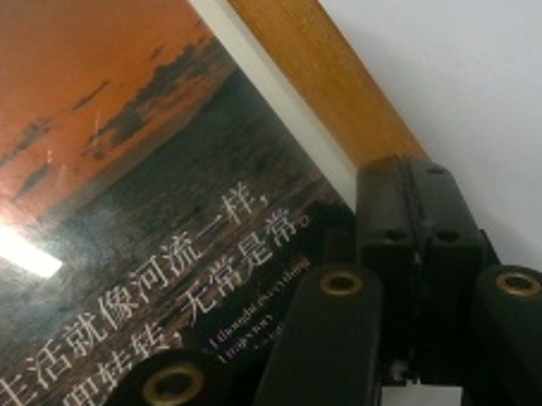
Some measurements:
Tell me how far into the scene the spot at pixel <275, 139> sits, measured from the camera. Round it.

9 cm

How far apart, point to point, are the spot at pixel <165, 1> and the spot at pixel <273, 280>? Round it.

5 cm

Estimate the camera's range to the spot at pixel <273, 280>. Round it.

10 cm

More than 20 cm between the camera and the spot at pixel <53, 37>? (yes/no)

no

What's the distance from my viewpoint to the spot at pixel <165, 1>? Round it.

9 cm

